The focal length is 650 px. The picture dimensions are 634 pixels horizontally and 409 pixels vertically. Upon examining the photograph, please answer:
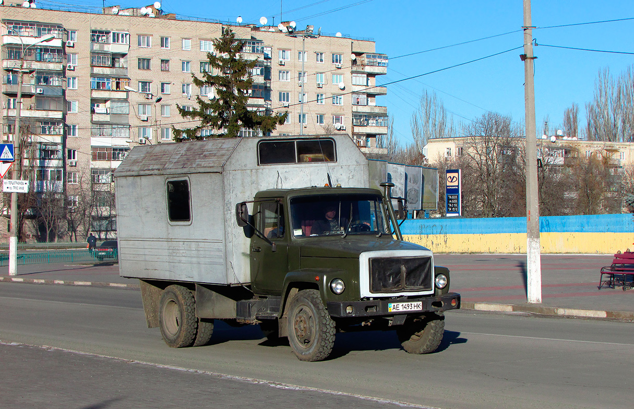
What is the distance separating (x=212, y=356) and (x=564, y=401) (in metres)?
5.19

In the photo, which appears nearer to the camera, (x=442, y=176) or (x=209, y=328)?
(x=209, y=328)

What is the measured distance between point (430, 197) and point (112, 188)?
144 feet

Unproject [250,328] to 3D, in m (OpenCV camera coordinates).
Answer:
(-1.36, 2.54, 13.42)

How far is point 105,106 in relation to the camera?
77.3 m

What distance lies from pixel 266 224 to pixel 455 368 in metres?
3.31

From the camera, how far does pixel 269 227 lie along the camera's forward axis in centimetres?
955

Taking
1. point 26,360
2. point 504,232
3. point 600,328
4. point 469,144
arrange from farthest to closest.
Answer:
1. point 469,144
2. point 504,232
3. point 600,328
4. point 26,360

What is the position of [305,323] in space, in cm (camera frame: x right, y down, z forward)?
(-15, 157, 864)

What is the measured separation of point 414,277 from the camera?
8516 millimetres

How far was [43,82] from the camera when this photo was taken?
2891 inches

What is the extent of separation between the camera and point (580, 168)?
6738 centimetres

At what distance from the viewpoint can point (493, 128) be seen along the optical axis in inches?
2628

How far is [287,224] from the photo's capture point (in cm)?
926

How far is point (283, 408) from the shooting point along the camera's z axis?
631 centimetres

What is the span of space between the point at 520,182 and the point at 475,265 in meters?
34.5

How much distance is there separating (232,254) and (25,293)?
613 inches

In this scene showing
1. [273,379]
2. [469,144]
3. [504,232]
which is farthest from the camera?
[469,144]

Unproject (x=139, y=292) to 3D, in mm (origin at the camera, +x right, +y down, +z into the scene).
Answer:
(-6121, 3043, 22531)

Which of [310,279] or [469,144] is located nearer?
[310,279]

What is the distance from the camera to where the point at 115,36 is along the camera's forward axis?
7681cm

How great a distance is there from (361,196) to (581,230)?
36.2 m

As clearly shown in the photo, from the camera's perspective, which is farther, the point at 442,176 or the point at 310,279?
the point at 442,176
